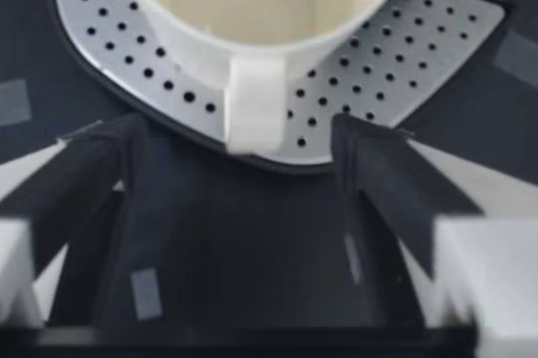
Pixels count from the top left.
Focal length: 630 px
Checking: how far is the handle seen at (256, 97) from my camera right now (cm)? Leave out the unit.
16.2
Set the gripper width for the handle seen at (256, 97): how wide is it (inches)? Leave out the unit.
0.6
